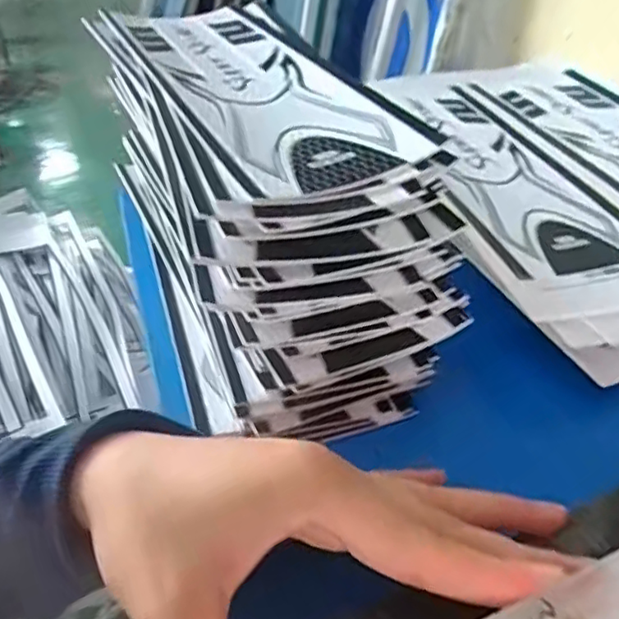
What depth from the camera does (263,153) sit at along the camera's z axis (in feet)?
0.91

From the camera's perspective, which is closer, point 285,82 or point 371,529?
point 371,529

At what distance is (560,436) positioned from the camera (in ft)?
1.06

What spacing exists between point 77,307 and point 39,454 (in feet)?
1.61

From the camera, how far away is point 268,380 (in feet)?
0.93

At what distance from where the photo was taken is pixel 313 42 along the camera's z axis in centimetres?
198.5

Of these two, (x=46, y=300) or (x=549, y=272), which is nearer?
(x=549, y=272)

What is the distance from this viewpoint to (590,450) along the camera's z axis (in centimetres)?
32.2

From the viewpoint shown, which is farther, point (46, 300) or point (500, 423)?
point (46, 300)

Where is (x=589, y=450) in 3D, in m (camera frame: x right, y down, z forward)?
(0.142, 0.071, 0.322)

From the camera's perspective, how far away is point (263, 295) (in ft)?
0.81

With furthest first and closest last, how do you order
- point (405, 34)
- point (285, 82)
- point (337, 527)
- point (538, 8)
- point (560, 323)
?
point (405, 34) > point (538, 8) > point (285, 82) > point (560, 323) > point (337, 527)

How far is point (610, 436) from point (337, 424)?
14.1 cm

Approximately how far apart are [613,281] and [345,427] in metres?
0.17

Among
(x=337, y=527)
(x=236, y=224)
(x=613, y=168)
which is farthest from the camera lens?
(x=613, y=168)

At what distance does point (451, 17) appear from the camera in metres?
1.51

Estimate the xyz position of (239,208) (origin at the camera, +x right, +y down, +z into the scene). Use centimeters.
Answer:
(-2.7, -3.8, 23.7)

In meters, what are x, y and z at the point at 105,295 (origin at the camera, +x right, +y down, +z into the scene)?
(-0.254, -0.018, 0.777)

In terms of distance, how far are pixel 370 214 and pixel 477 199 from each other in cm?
17.6

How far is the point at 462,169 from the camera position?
16.95 inches

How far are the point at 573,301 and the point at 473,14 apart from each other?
1425mm

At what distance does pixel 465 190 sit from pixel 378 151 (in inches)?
6.27

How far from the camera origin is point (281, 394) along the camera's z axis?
273mm
